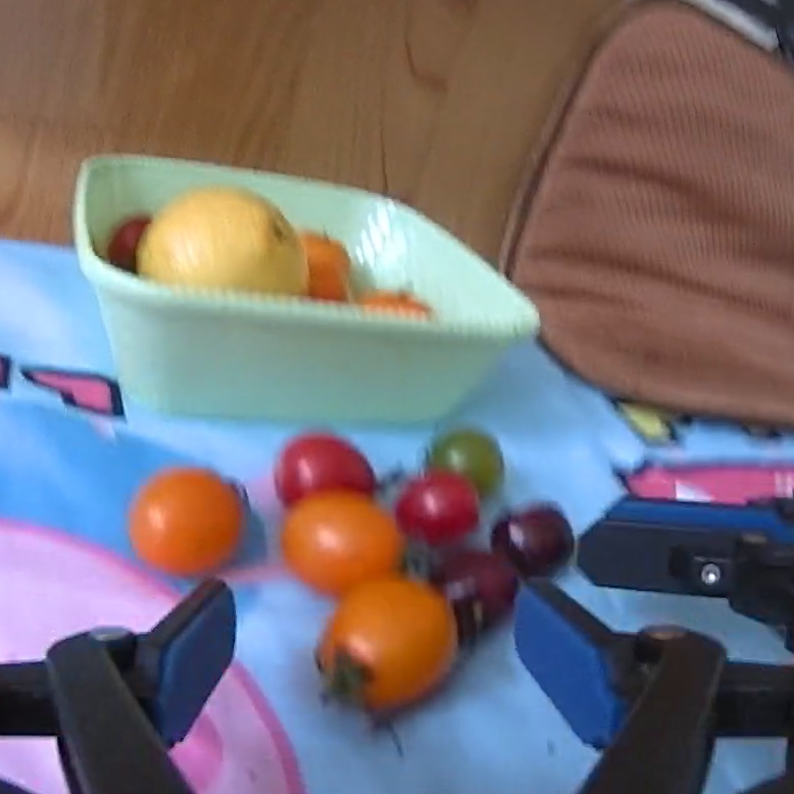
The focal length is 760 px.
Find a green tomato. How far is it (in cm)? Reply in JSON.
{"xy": [466, 451], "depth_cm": 25.0}
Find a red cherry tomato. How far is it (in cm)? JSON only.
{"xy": [313, 460], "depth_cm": 21.9}
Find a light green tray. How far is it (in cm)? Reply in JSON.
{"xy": [194, 350], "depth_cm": 23.4}
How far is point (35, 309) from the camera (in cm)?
28.6
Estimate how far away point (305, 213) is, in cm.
37.9
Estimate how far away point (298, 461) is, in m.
0.220
